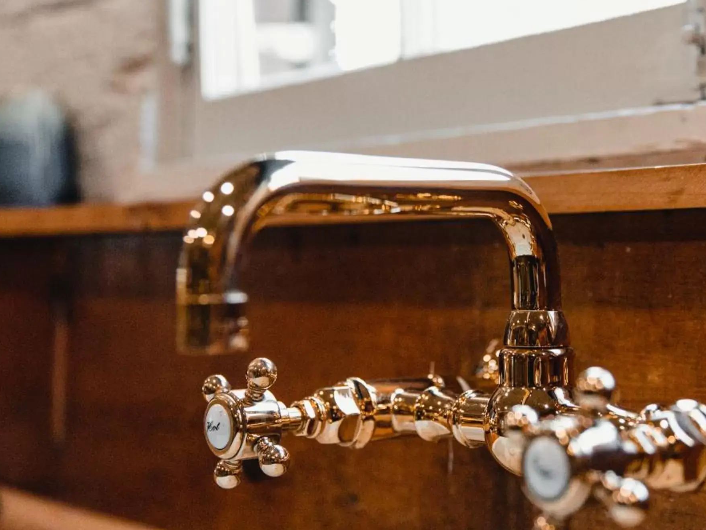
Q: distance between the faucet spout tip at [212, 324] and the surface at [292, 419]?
15.5 cm
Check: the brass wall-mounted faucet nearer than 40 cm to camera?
no
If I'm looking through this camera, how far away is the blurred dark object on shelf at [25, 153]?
135.8 cm
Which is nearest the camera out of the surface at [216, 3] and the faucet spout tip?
the faucet spout tip
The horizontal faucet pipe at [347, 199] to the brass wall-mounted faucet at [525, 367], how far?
12.5 cm
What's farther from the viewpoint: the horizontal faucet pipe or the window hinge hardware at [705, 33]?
the window hinge hardware
